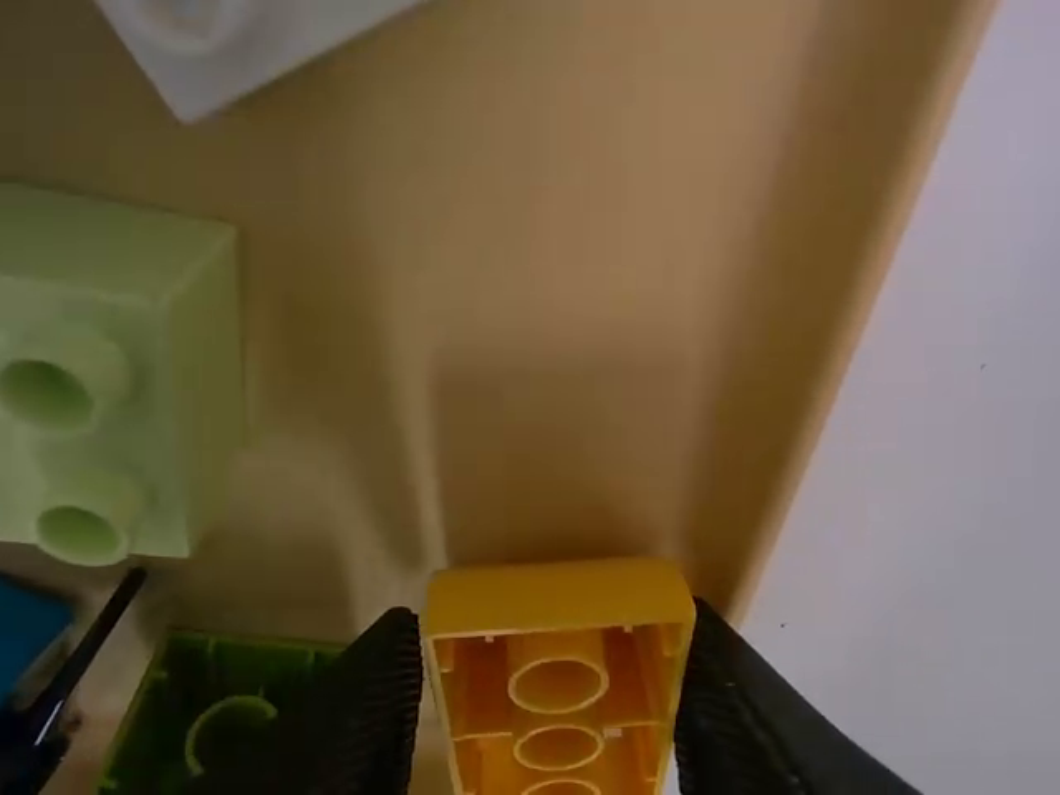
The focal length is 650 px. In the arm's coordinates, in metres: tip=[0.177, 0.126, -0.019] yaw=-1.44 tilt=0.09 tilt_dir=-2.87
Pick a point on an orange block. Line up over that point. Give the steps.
Orange block: pixel (562, 602)
Spot straight below the gripper: (547, 638)
Offset right in the image: about 0.002 m
Offset up in the image: about 0.020 m
Image right, in the arm's axes = (cos(yaw), sin(yaw)) = (cos(-1.44), sin(-1.44)) = (0.130, -0.991)
Image up, in the arm's axes = (-sin(yaw), cos(yaw)) = (0.991, 0.130)
Move = offset right * image right + offset up * image up = 0.002 * (0.130, -0.991) + 0.020 * (0.991, 0.130) = (0.020, 0.001) m
Goal = tip + move = (0.177, 0.126) + (0.020, 0.001) = (0.197, 0.127) m
Distance to move = sqrt(0.020^2 + 0.001^2) = 0.02002 m
Lined up before moving (within 0.02 m)? 0.02002 >= 0.02, so no
